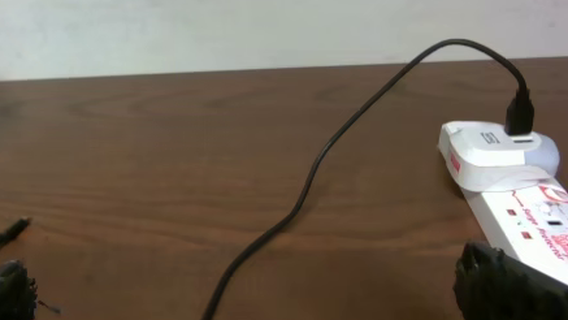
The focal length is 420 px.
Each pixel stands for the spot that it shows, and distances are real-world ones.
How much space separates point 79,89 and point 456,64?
0.529m

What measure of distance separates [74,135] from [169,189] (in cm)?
17.7

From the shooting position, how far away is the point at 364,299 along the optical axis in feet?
0.941

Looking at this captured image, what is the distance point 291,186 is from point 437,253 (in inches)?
5.05

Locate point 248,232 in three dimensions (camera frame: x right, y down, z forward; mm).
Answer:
(-29, 57, 339)

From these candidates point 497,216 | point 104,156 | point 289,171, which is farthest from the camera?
point 104,156

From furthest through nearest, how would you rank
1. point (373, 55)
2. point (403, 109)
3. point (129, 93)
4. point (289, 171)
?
1. point (373, 55)
2. point (129, 93)
3. point (403, 109)
4. point (289, 171)

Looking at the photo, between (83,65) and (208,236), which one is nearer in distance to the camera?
(208,236)

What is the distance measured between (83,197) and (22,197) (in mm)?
65

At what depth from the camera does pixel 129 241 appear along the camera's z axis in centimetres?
33.4

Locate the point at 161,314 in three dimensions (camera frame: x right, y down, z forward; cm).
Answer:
(-8.2, 10.2, 27.8)

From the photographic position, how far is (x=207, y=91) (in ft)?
1.822

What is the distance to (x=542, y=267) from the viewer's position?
277 millimetres

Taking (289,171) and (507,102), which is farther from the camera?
(507,102)

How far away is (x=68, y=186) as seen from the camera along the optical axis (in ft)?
1.297

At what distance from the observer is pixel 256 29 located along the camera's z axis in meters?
0.580

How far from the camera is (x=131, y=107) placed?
52.9 centimetres

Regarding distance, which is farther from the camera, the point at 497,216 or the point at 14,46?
the point at 14,46

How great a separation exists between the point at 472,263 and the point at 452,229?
25.7cm

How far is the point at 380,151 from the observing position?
1.392 ft

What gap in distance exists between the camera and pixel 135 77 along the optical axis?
60.6 centimetres

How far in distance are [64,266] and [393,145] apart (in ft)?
1.042

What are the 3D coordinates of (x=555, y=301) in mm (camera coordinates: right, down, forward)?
(43, 22, 75)
